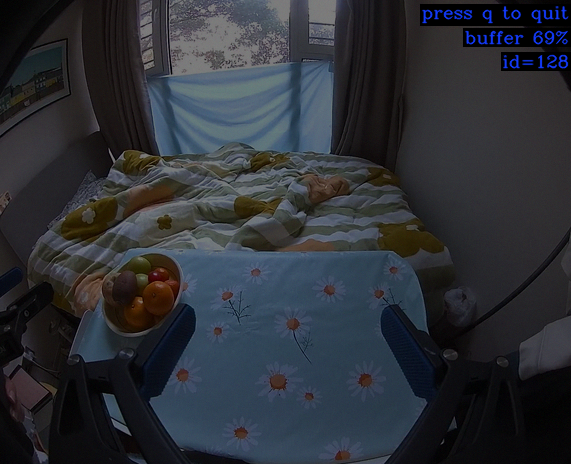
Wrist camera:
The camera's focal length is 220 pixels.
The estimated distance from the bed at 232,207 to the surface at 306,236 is 0.309 metres.
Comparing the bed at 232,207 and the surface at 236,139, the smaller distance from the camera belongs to the bed at 232,207.
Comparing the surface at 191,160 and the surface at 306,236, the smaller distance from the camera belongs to the surface at 306,236.
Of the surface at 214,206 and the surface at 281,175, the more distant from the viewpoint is the surface at 281,175.
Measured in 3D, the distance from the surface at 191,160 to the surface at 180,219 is 0.658 metres.
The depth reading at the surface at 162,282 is 0.333 metres.
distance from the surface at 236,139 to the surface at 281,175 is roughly 0.663 metres
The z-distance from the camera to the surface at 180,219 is 0.817 metres.
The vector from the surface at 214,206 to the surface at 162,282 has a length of 0.561 metres.
